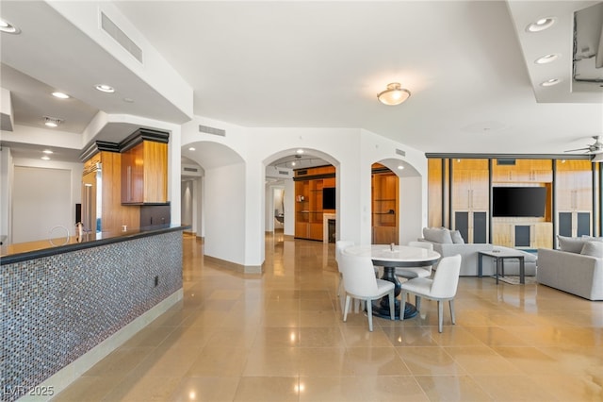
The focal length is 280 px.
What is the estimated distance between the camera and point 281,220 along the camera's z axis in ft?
54.5

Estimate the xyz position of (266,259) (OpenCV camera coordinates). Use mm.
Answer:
(-955, 1592, 7504)

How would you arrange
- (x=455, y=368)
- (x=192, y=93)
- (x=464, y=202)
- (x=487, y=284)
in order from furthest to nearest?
1. (x=464, y=202)
2. (x=487, y=284)
3. (x=192, y=93)
4. (x=455, y=368)

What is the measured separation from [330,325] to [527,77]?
3.98 m

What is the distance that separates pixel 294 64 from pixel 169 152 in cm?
245

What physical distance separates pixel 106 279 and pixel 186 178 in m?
10.1

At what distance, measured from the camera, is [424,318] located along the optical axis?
365cm

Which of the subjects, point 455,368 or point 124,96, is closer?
point 455,368

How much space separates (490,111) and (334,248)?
6.09 metres

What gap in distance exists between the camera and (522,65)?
323cm

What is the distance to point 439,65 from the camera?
3.27 meters

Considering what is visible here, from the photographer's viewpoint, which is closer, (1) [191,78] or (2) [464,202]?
(1) [191,78]

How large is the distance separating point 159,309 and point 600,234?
12306mm

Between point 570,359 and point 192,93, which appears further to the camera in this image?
point 192,93

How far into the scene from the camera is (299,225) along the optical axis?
12367mm

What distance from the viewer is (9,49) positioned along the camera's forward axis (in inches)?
88.4

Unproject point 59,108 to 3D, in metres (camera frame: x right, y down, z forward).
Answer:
(-4.04, -1.54, 4.64)

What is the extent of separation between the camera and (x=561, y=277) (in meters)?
4.79

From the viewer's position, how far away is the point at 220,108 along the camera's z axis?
4.73 m

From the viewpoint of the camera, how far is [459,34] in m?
2.67

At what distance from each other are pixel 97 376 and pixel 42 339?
23.2 inches

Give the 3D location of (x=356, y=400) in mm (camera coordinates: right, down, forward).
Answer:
(415, 1502, 2092)

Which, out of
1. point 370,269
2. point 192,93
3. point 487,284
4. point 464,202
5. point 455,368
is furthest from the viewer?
point 464,202
